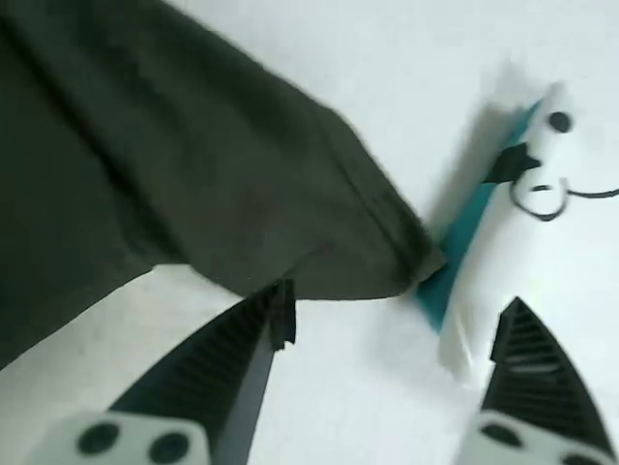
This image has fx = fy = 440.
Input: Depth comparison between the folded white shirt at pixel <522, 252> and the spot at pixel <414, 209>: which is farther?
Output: spot at pixel <414, 209>
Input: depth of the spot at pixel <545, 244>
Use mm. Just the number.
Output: 203
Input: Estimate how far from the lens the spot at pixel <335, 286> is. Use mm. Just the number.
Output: 233
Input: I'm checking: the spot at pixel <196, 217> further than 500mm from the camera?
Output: nope
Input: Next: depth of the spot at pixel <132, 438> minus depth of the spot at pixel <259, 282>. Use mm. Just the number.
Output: -151
